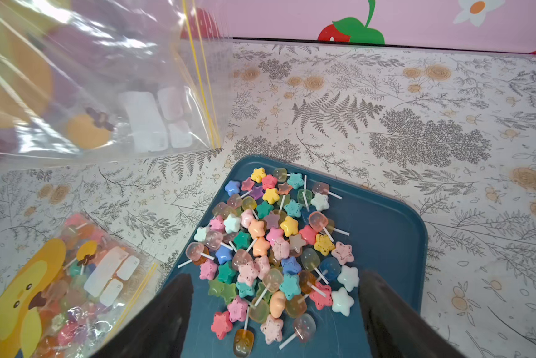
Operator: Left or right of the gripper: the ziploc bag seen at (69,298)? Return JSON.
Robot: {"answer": "left"}
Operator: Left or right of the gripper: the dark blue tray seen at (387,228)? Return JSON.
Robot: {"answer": "right"}
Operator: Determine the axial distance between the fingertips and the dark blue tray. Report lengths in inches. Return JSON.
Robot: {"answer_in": 5}
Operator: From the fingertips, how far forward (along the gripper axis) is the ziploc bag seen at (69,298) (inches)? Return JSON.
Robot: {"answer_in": 4}
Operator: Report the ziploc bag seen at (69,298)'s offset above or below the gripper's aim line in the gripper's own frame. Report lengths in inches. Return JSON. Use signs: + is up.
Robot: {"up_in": -7}
